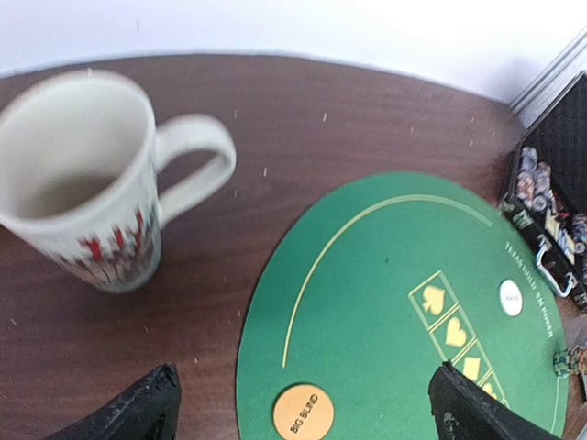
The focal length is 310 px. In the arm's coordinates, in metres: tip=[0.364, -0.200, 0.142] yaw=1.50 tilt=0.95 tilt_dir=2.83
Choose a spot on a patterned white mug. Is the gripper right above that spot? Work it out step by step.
Patterned white mug: at (84, 151)
Going straight down, the gripper lands at: (247, 379)
Offset right in the picture ≈ -0.129 m
Offset up in the picture ≈ 0.118 m
Picture right, in the arm's axes = (cos(yaw), sin(yaw)) = (cos(1.50), sin(1.50)) = (0.071, 0.997)
Picture up, in the arm's axes = (-sin(yaw), cos(yaw)) = (-0.997, 0.071)
Move = offset right * picture right + offset up * picture up = -0.129 * (0.071, 0.997) + 0.118 * (-0.997, 0.071) = (-0.127, -0.120) m
Target = tip + move = (0.364, -0.200) + (-0.127, -0.120) = (0.237, -0.320) m
Distance to move = sqrt((-0.127)^2 + (-0.120)^2) = 0.175 m
Lined up (within 0.02 m)? 0.175 >= 0.02, so no
